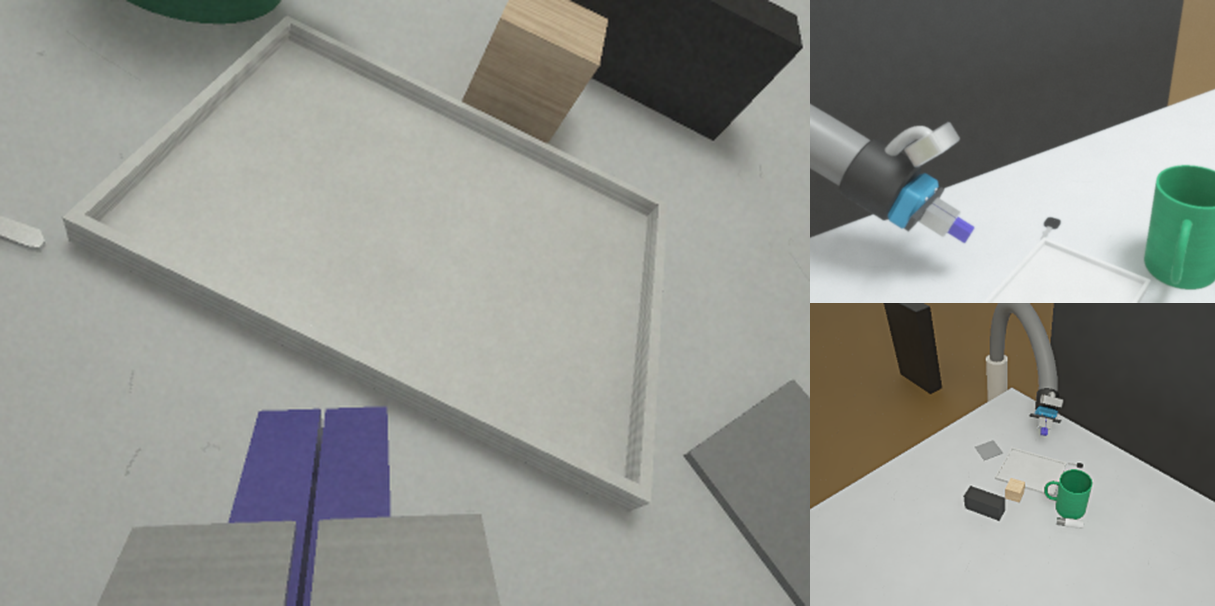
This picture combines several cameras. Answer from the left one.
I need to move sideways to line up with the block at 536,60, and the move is 7.5 cm right.
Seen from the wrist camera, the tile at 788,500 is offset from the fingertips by 14.0 cm right.
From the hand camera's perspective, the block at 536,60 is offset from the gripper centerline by 4.2 cm up.
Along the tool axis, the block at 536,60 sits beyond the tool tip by 17.3 cm.
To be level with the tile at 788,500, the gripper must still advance 5.3 cm.
